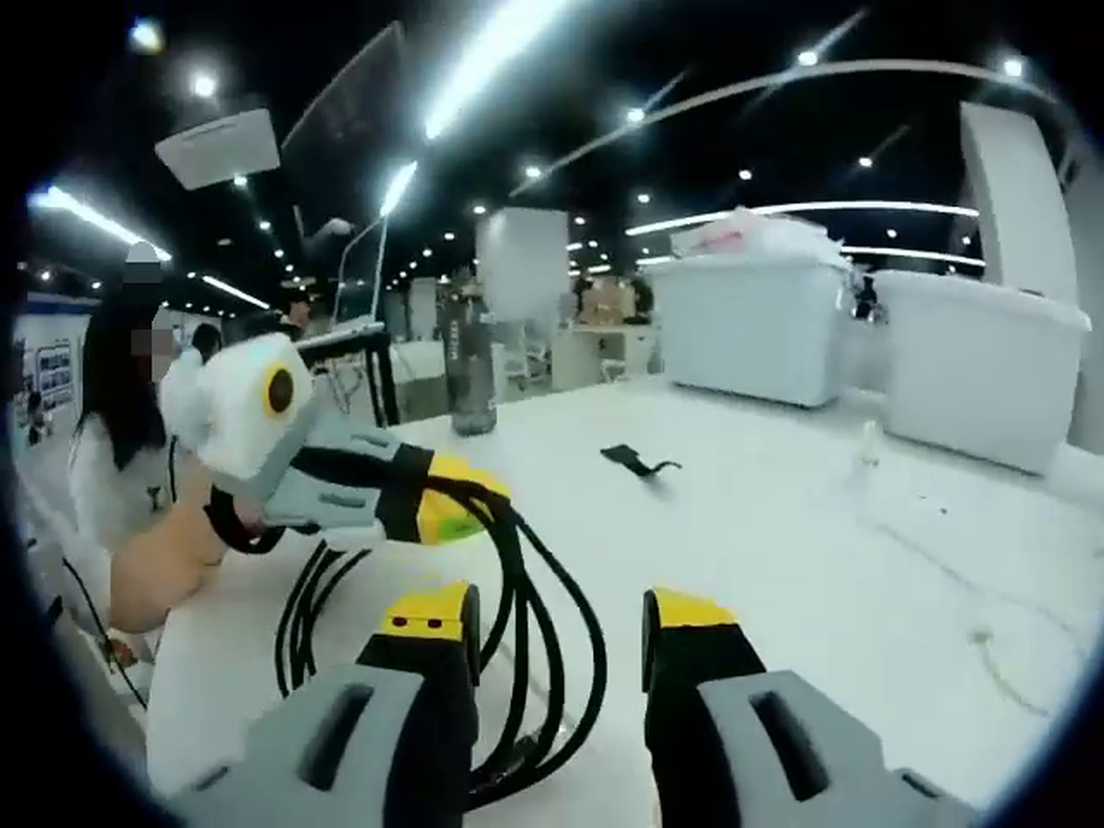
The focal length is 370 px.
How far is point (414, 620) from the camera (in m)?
0.08
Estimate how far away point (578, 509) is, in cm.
30.8
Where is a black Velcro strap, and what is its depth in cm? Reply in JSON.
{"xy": [623, 456], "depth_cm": 41.7}
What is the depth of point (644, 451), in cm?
43.1
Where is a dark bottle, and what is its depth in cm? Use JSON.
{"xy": [466, 319], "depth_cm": 47.0}
